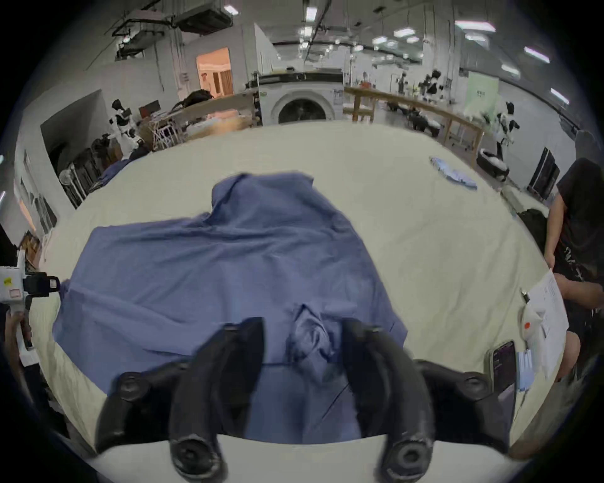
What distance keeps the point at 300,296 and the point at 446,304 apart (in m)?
0.185

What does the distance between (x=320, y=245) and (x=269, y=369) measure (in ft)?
0.510

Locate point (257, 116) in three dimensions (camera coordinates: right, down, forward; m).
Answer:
(-0.395, -1.113, 1.307)

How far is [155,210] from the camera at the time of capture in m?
0.306

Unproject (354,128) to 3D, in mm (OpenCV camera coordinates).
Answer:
(221, -482, 640)

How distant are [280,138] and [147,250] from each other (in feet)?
1.703

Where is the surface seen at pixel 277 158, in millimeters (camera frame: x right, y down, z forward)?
(-61, -213, 421)

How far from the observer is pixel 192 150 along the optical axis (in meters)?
0.569

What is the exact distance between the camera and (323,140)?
51.1 centimetres

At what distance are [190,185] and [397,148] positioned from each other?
24.76 inches

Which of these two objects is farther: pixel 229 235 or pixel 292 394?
pixel 229 235

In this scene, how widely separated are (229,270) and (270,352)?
0.107 metres

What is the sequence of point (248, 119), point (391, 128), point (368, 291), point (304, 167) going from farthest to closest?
point (248, 119)
point (391, 128)
point (304, 167)
point (368, 291)

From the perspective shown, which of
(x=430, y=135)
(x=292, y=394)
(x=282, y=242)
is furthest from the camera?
(x=430, y=135)

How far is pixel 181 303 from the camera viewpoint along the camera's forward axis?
0.576 feet

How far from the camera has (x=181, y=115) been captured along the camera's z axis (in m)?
1.007

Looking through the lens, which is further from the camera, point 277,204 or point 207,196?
point 207,196

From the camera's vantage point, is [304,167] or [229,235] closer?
[229,235]

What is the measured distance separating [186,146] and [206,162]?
0.387 metres

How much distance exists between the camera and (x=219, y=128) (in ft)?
4.522

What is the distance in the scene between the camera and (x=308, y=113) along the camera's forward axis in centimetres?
108.5

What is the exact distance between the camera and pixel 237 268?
0.208m

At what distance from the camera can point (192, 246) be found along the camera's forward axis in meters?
0.229
